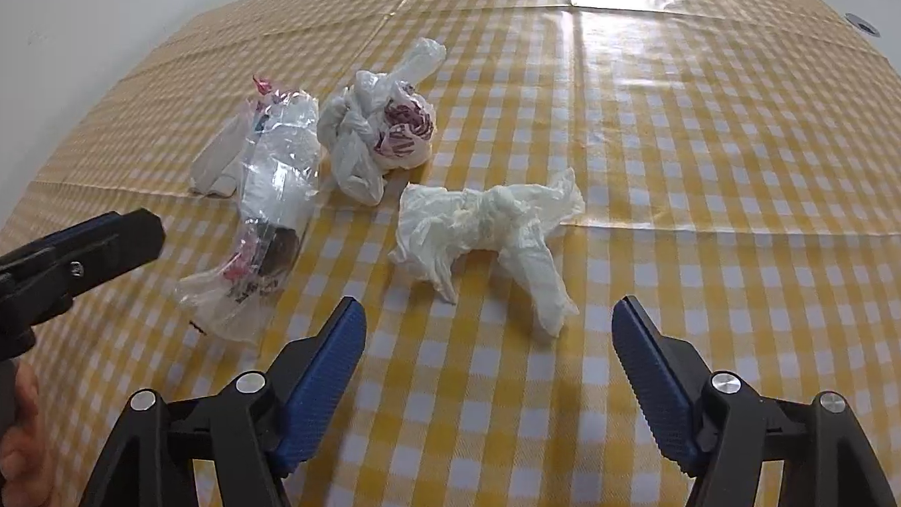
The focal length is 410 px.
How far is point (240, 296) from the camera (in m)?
0.150
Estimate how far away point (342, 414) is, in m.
0.136
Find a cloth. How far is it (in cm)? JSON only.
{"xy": [791, 215], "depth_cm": 17.5}
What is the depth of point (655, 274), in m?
0.166
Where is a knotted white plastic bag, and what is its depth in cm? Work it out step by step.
Location: (445, 224)
Edges: (396, 241), (549, 251)
Apparent span = sqrt((549 - 396)^2 + (251 - 241)^2) = 153 px
True span: about 6.1 cm
Depth = focal length * true span / apparent span = 410 * 6.1 / 153 = 16.3 cm
